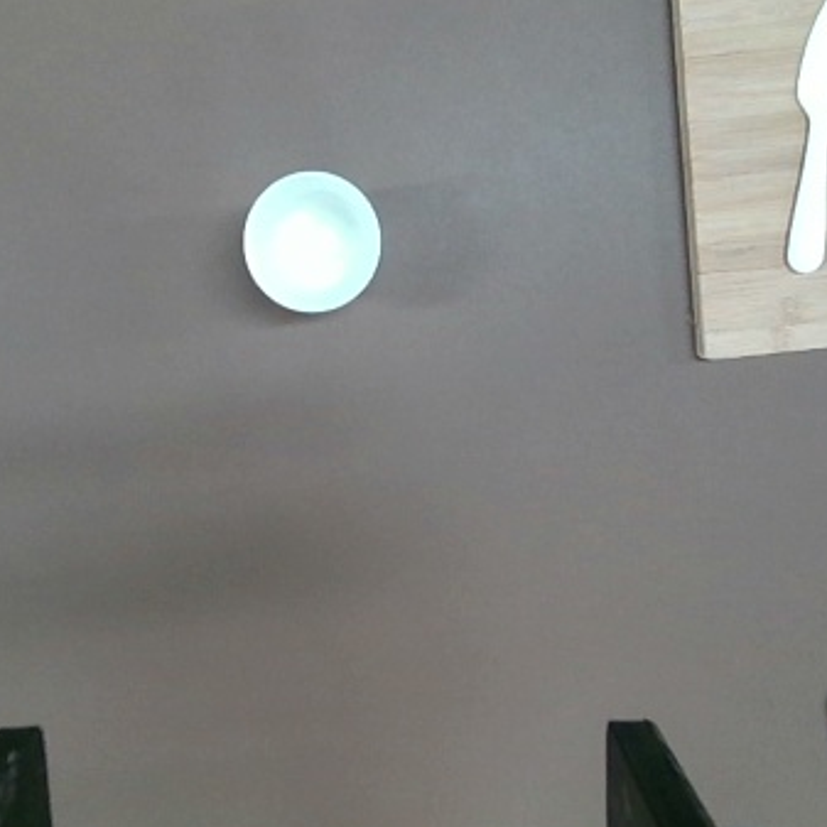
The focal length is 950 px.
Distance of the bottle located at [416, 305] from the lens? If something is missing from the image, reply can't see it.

can't see it

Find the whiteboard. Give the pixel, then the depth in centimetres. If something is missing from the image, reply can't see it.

can't see it

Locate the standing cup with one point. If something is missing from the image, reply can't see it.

[315, 239]

